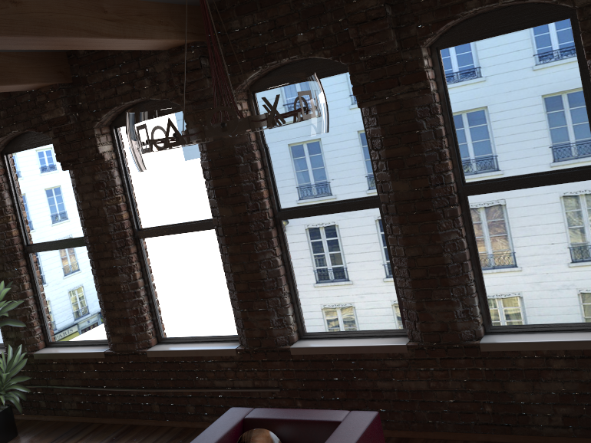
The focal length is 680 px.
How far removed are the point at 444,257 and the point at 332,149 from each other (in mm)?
1142

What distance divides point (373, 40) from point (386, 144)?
0.72 m

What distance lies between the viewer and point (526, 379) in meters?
4.58

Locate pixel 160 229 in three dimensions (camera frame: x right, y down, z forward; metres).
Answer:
(-1.18, 0.07, 5.93)

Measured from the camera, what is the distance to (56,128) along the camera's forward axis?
5840 mm

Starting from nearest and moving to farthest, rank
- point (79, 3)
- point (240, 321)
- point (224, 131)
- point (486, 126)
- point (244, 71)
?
point (224, 131) → point (79, 3) → point (486, 126) → point (244, 71) → point (240, 321)

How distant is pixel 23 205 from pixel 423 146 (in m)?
4.18

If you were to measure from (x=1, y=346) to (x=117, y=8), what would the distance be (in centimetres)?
452

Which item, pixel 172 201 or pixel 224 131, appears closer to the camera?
pixel 224 131

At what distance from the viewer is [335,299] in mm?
5298

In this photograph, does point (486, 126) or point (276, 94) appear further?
point (486, 126)

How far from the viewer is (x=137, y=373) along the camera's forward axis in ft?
20.3

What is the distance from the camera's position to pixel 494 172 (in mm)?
4557

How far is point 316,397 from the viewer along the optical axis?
536cm

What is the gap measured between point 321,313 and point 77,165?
2.54 meters

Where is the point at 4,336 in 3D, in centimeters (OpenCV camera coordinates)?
(-296, 116, 694)

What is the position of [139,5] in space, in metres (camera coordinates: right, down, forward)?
(-1.03, -1.43, 4.38)

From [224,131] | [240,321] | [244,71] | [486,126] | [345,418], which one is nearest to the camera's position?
[224,131]

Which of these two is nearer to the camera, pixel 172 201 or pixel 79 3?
pixel 79 3

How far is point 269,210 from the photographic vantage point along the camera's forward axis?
5311mm

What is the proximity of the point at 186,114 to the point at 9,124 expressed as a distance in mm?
4566

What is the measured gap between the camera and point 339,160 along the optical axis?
5047mm

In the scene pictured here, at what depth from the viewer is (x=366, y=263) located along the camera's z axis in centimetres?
511
